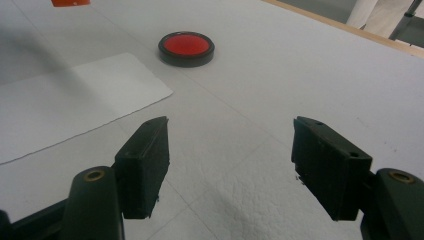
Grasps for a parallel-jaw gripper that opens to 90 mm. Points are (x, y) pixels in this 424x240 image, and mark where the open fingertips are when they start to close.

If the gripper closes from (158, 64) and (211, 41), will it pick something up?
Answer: Yes

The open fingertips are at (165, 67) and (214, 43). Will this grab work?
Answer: Yes

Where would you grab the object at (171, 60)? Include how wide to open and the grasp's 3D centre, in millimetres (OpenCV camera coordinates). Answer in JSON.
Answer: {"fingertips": [[150, 50], [221, 52]], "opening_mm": 89, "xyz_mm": [-32, -86, 273]}

